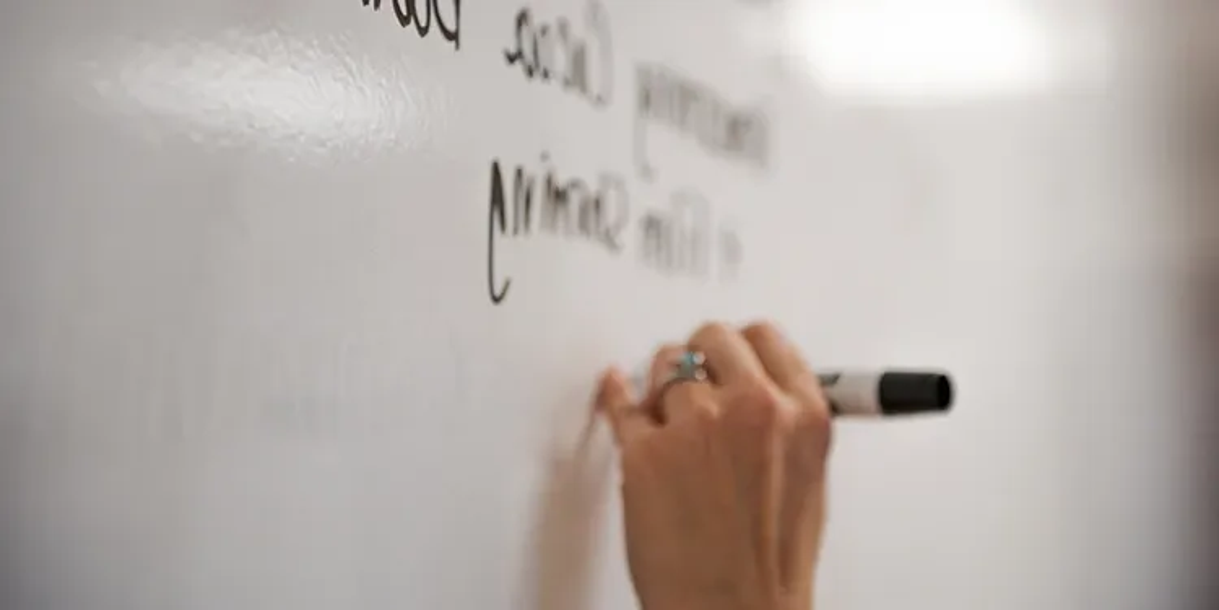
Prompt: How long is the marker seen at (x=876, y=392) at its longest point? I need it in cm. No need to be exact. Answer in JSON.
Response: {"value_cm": 12}

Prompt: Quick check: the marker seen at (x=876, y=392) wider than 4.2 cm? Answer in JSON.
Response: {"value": false}

